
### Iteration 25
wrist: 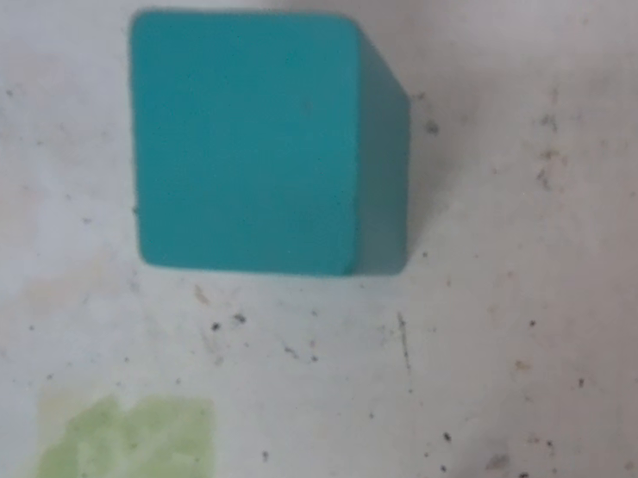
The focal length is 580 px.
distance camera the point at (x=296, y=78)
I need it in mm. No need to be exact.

80 millimeters

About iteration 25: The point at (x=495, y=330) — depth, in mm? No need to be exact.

99 millimeters


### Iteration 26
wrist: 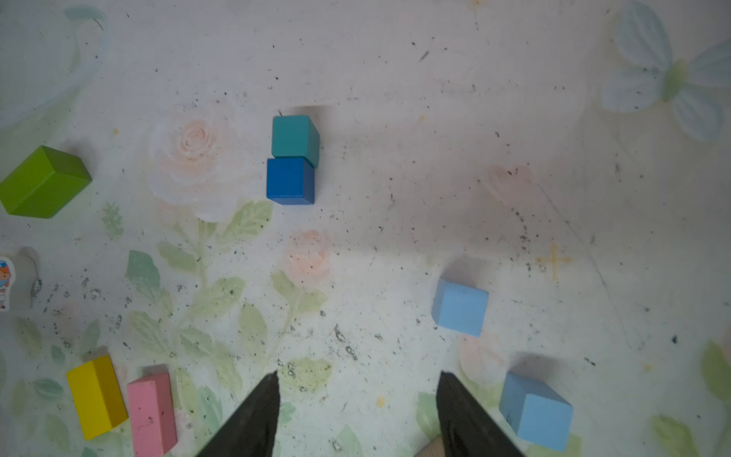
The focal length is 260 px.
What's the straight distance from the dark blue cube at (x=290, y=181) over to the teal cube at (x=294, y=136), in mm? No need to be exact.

33 millimeters

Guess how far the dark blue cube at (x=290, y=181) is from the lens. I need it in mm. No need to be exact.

197 millimeters

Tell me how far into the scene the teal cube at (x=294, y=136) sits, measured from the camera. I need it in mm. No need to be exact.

198 millimeters


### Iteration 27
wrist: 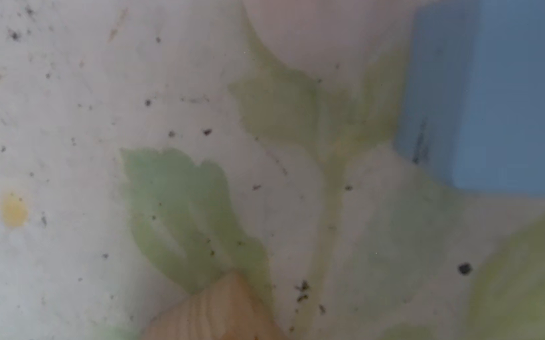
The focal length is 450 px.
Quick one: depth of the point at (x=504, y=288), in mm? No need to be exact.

111 millimeters


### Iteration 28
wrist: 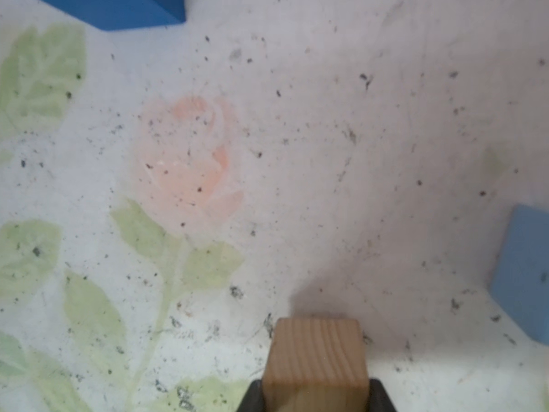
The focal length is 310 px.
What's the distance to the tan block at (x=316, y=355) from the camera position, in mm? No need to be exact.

89 millimeters

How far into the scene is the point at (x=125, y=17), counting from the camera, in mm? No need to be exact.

104 millimeters

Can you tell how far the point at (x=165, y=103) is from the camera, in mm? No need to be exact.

116 millimeters

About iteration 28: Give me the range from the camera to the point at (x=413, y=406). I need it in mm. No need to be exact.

108 millimeters

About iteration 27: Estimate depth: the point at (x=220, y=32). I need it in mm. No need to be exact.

97 millimeters

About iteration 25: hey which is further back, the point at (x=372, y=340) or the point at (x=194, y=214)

The point at (x=372, y=340)

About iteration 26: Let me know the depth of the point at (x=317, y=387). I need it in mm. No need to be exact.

218 millimeters

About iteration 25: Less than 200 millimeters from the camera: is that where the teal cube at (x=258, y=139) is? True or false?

True

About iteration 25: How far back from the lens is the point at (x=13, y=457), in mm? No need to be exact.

131 millimeters

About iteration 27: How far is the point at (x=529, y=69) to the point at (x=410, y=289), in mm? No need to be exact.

56 millimeters

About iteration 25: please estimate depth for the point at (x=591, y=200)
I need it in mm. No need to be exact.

94 millimeters

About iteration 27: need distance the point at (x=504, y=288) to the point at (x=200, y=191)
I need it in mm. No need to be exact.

74 millimeters

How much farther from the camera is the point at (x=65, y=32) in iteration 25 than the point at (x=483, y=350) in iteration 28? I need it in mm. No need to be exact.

29 millimeters

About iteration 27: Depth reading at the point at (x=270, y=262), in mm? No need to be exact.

109 millimeters

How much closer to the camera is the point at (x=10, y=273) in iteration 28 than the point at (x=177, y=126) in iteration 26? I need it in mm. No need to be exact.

100 millimeters

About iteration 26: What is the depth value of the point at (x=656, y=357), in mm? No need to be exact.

188 millimeters

